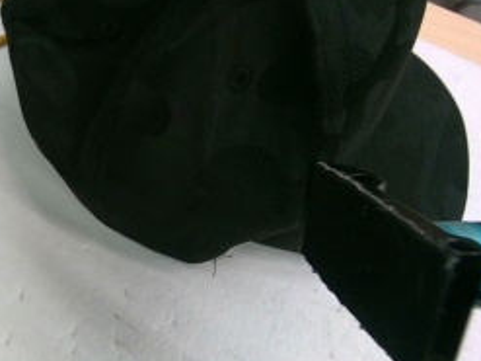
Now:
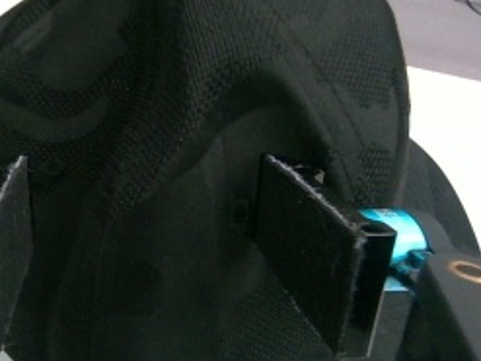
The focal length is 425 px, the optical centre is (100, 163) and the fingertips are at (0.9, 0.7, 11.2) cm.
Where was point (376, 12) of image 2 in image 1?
out of view
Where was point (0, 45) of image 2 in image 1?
out of view
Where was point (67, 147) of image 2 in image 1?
[124, 13]
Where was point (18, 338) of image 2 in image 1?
[61, 149]
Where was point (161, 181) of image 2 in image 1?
[185, 37]
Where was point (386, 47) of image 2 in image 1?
out of view
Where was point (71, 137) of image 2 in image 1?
[129, 5]
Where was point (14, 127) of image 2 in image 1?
out of view
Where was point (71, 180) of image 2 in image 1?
[121, 40]
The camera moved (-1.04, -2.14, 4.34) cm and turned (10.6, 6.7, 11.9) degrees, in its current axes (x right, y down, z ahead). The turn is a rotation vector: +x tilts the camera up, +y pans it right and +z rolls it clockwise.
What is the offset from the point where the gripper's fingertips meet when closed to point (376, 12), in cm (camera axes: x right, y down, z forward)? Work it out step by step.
Same point in image 1: out of view, so can't triangulate
Depth by eye ≈ 12.0 cm
Right of the camera = (x - centre x) · depth / focal length = (376 - 100) · 12.0 / 425 = 7.8 cm
Down from the camera = (y - centre y) · depth / focal length = (12 - 163) · 12.0 / 425 = -4.3 cm
Offset = (right, down, depth) - fingertips = (7.8, -4.3, 12.0) - (0.9, 0.7, 11.2) = (6.9, -5.0, 0.8) cm
Between the fingers? no
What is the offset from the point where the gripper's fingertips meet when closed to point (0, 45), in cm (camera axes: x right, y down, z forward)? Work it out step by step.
Same point in image 1: out of view, so can't triangulate
Depth by eye ≈ 12.1 cm
Right of the camera = (x - centre x) · depth / focal length = (0 - 100) · 12.1 / 425 = -2.8 cm
Down from the camera = (y - centre y) · depth / focal length = (45 - 163) · 12.1 / 425 = -3.4 cm
Offset = (right, down, depth) - fingertips = (-2.8, -3.4, 12.1) - (0.9, 0.7, 11.2) = (-3.7, -4.1, 0.9) cm
Between the fingers? no
